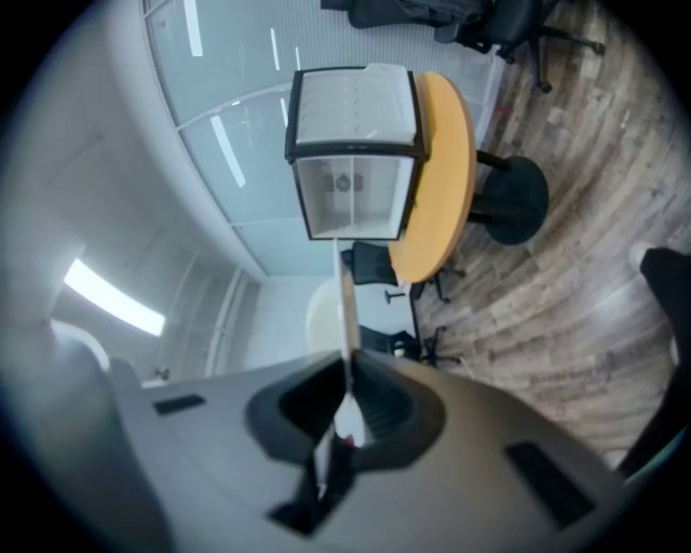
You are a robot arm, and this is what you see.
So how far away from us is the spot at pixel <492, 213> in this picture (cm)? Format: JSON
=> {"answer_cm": 54.1}
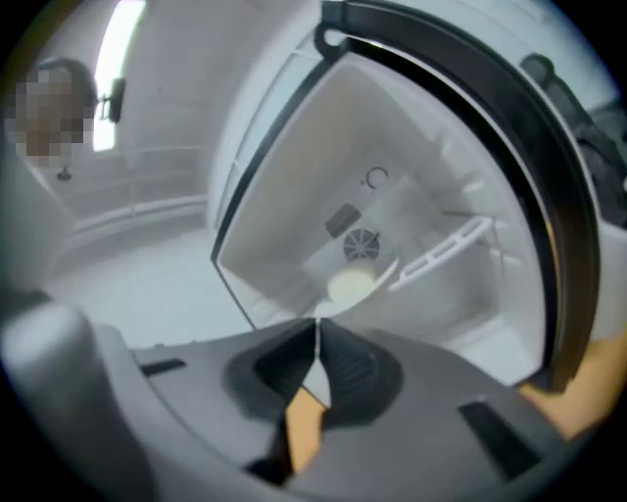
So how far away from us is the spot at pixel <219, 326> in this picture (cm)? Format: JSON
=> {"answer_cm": 139.9}
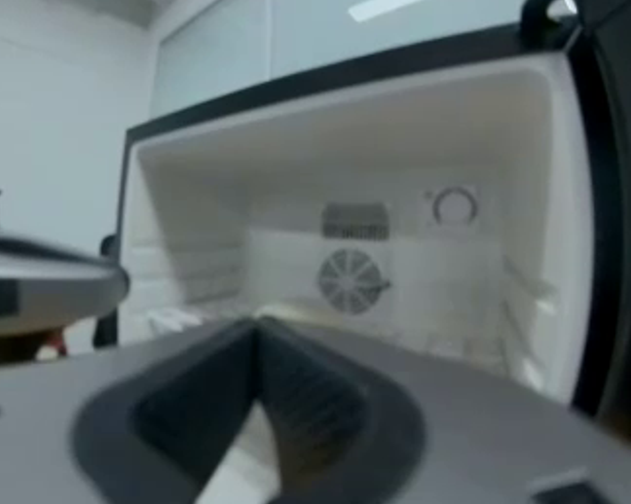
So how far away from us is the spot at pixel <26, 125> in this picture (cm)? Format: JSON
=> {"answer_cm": 107.4}
